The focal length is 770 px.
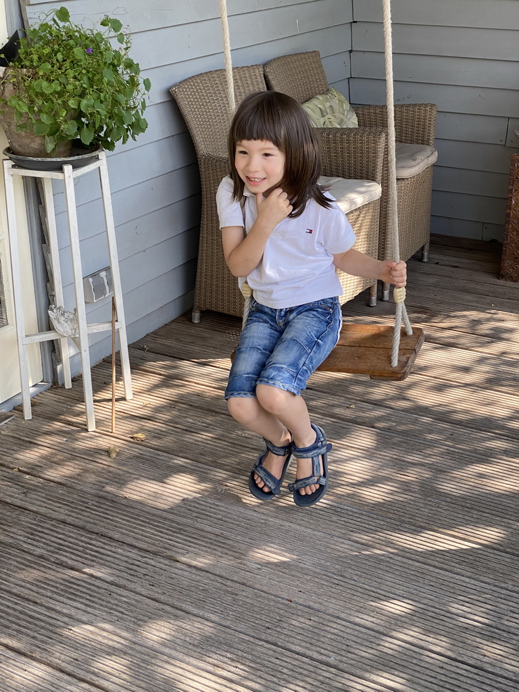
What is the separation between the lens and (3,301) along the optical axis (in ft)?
8.66

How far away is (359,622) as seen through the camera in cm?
178

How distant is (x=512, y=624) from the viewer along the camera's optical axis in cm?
177

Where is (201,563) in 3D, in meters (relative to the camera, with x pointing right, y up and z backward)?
(-0.15, -0.56, -1.97)

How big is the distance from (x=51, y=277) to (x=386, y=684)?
176cm

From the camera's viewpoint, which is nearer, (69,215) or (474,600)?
(474,600)

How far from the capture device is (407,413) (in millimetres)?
2656

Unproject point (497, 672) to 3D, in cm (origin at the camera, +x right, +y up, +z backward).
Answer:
(51, -70, -165)

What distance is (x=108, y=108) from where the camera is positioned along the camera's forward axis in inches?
89.3

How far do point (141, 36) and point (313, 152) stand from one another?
3.94 ft

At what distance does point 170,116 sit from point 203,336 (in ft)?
2.97

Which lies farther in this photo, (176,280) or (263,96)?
(176,280)

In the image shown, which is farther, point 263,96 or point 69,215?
point 69,215

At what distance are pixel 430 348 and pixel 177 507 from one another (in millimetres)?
1392

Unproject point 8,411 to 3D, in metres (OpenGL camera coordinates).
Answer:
(-0.87, -0.23, -2.68)

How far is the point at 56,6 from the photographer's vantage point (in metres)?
2.51

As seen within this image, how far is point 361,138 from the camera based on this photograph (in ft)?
10.5

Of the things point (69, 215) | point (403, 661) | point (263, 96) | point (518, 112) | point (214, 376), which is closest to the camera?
point (403, 661)

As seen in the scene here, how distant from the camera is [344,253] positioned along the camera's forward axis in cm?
221

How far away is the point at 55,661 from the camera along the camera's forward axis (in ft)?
5.55

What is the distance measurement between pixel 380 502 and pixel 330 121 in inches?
82.1

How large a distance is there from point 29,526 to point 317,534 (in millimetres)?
792

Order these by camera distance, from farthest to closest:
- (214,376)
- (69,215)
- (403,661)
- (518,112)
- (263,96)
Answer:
(518,112)
(214,376)
(69,215)
(263,96)
(403,661)
